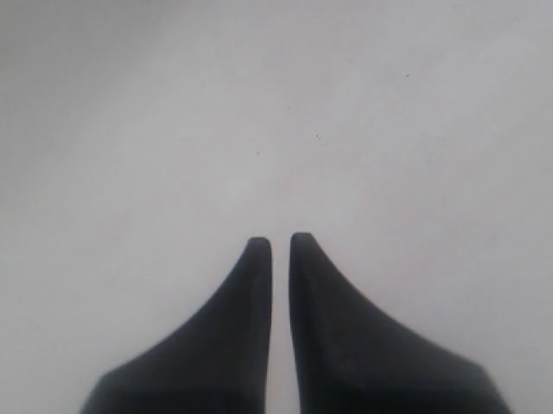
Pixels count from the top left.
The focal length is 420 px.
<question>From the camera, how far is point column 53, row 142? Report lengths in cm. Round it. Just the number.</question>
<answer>42</answer>
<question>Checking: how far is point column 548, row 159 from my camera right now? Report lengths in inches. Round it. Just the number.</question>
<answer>12</answer>
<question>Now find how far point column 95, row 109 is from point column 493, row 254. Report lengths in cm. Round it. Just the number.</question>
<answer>37</answer>
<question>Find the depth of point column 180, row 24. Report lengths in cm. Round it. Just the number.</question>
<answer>38</answer>
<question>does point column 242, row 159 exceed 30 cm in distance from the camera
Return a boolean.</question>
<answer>True</answer>
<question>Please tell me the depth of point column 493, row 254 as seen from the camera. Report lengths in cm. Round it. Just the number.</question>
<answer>32</answer>
